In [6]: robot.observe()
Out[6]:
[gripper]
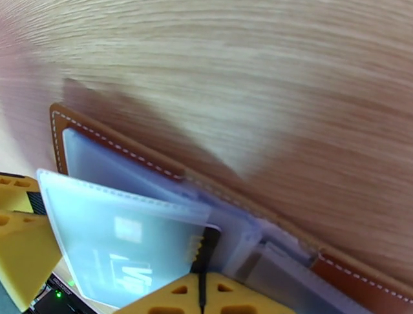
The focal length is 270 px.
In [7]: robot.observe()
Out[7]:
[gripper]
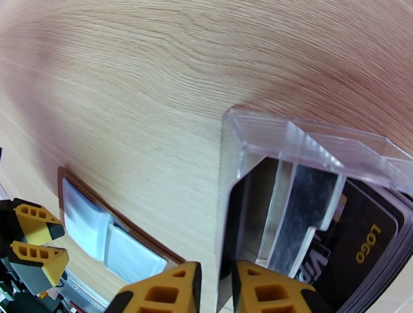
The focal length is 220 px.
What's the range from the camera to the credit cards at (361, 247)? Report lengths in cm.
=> I'd estimate 5.5 centimetres.
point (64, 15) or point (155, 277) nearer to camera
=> That's point (155, 277).
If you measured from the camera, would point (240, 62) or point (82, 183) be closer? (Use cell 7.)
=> Point (240, 62) is closest.
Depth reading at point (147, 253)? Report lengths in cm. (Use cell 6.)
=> Maybe 8.1 centimetres.
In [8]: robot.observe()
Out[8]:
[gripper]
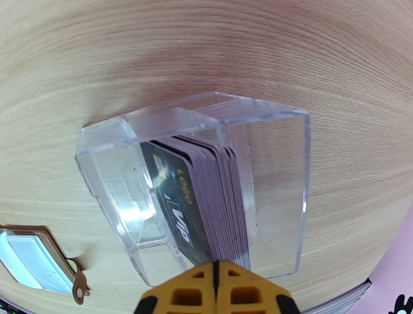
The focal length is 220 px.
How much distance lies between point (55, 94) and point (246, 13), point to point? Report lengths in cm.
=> I'd say 13.3 centimetres.
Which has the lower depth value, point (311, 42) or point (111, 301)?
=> Pretty sure it's point (311, 42).
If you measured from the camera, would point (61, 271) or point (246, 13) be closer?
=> I'd say point (246, 13).
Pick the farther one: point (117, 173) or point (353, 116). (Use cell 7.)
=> Looks like point (117, 173).
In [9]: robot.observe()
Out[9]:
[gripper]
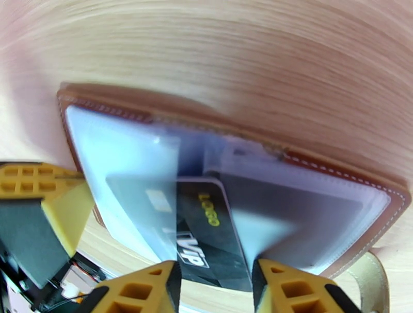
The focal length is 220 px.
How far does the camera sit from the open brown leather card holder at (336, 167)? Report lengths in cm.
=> The open brown leather card holder at (336, 167) sits about 6.2 centimetres away.
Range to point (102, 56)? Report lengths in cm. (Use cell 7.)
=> Point (102, 56) sits about 12.1 centimetres away.
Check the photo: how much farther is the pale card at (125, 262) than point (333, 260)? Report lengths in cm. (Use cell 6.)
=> Looks like 2.3 centimetres.
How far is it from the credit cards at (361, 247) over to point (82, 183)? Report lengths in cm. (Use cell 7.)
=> My estimate is 21.5 centimetres.
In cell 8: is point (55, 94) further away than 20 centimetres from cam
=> no
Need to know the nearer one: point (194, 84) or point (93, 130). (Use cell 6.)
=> Closer: point (194, 84)
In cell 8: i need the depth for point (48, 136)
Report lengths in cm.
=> The camera is 11.6 centimetres from point (48, 136).
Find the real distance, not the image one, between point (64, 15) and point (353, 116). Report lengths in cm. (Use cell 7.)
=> Straight line: 23.1 centimetres.
